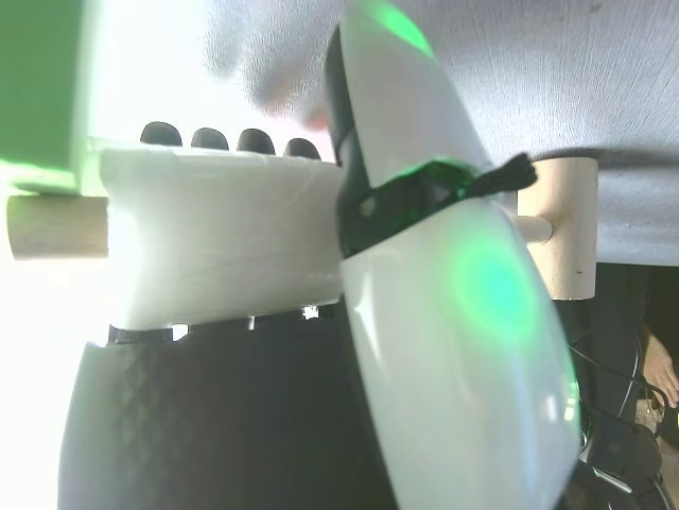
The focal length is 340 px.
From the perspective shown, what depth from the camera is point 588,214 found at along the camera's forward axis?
0.500ft

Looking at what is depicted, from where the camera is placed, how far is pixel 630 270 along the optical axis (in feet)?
2.189

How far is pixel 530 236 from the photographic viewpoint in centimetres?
15.0

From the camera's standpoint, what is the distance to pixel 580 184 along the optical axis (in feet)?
0.492

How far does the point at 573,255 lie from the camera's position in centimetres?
15.3

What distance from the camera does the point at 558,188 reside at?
0.497ft

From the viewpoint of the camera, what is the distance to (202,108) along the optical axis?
0.405 ft

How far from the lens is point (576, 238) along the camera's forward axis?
15.2 cm

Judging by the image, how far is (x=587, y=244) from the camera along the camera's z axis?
154 mm
